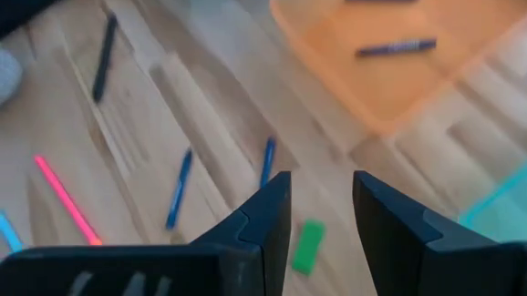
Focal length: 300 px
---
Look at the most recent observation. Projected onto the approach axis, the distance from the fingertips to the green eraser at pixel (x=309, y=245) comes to 13.1 centimeters.
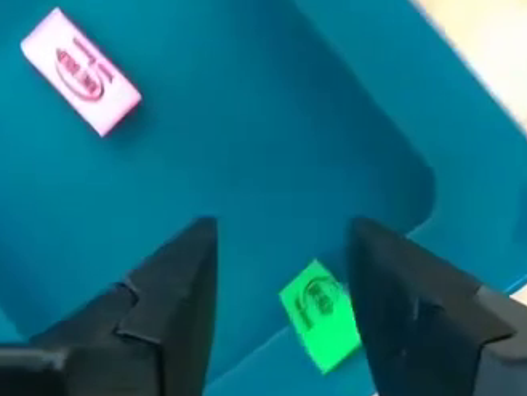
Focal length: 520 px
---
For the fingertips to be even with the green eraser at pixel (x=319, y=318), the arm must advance 3.9 centimeters.
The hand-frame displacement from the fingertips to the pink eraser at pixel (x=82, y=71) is 7.1 centimeters left, 1.8 centimeters up and 9.6 centimeters forward.
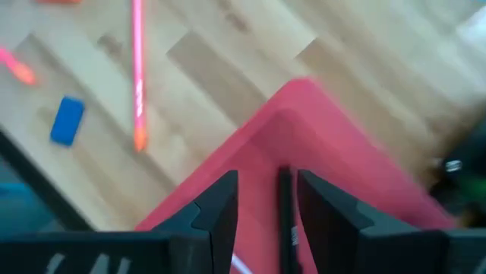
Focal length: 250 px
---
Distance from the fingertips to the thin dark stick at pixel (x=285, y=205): 15.6 centimeters.
